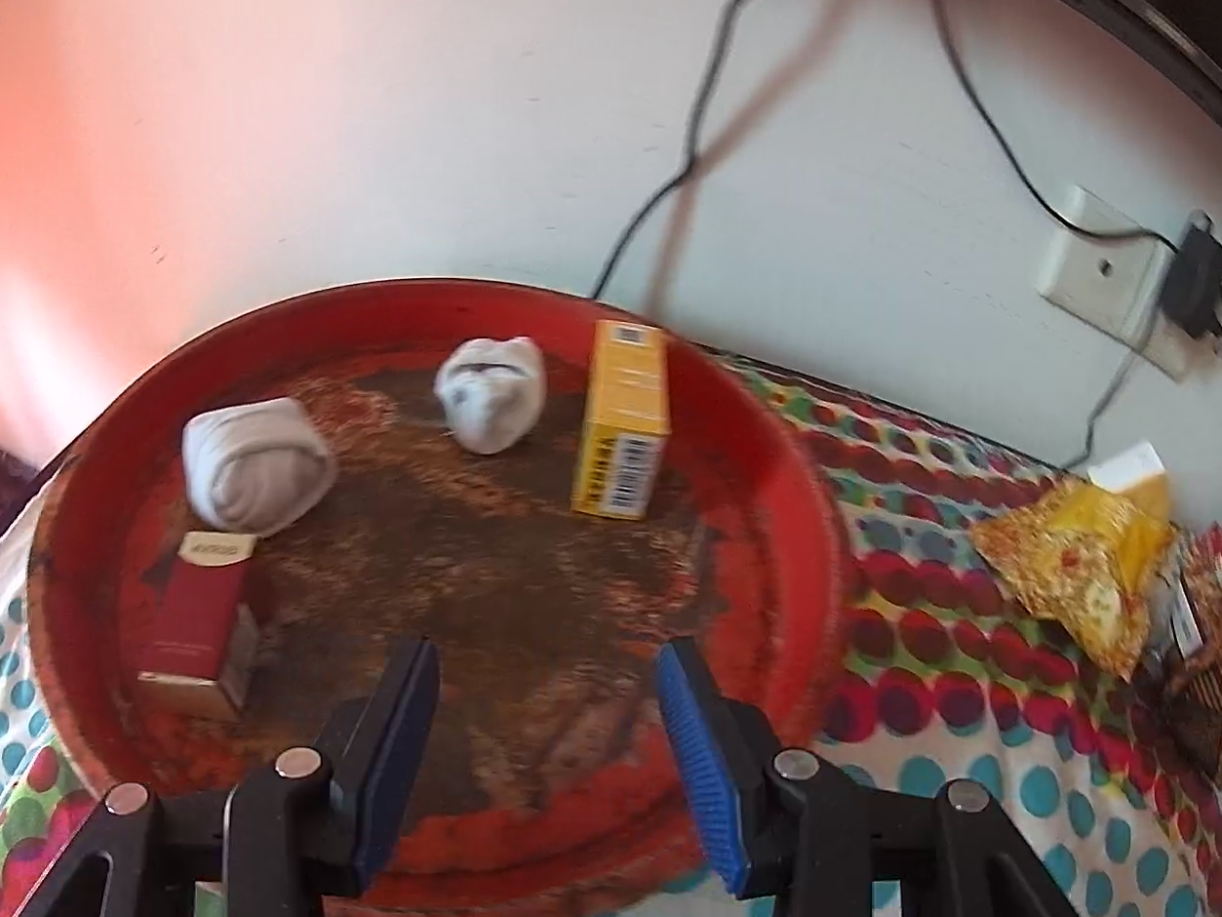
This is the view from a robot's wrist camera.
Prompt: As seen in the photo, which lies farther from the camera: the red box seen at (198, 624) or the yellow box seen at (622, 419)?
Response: the yellow box

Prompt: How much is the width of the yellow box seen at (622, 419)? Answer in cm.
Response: 3.2 centimeters

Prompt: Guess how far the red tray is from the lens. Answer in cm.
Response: 24.8 centimeters

